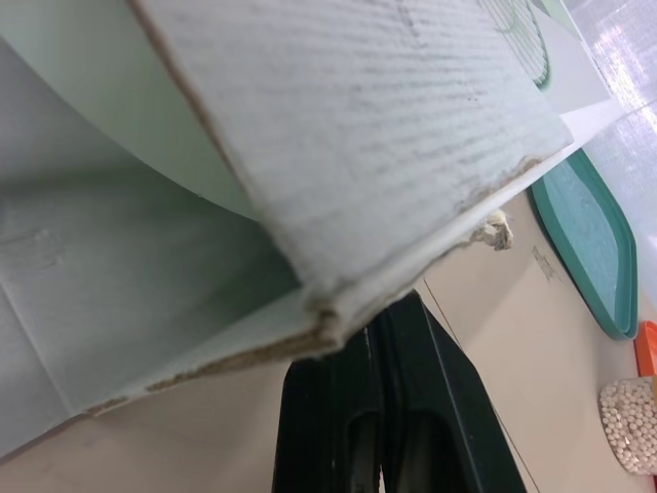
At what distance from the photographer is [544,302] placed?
11.29 inches

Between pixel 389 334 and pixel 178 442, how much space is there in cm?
6.1

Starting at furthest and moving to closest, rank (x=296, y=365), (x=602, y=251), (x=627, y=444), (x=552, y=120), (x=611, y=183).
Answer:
1. (x=611, y=183)
2. (x=602, y=251)
3. (x=627, y=444)
4. (x=552, y=120)
5. (x=296, y=365)

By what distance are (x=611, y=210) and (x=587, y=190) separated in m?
0.051

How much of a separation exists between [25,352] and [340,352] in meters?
0.067

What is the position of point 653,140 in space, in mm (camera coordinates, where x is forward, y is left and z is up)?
(551, -454, 151)

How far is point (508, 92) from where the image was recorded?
0.096m

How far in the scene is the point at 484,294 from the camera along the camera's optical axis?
23.0 centimetres

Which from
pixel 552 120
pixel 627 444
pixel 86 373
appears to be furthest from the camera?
pixel 627 444

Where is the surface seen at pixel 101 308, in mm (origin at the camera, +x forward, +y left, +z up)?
(92, 53, -14)

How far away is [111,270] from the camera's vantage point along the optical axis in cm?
9.7

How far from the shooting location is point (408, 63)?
69mm

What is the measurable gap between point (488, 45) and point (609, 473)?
0.287 m

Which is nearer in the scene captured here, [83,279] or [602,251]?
[83,279]

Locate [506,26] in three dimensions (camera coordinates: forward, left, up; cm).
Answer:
(12.0, -5.4, 6.7)

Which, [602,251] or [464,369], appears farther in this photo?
[602,251]

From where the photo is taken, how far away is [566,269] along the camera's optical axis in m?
0.346

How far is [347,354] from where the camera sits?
2.54 inches

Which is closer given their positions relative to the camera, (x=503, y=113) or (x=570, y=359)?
(x=503, y=113)

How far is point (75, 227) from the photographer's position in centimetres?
9.5

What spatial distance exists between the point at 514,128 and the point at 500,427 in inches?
2.49

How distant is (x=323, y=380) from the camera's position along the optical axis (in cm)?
6.2
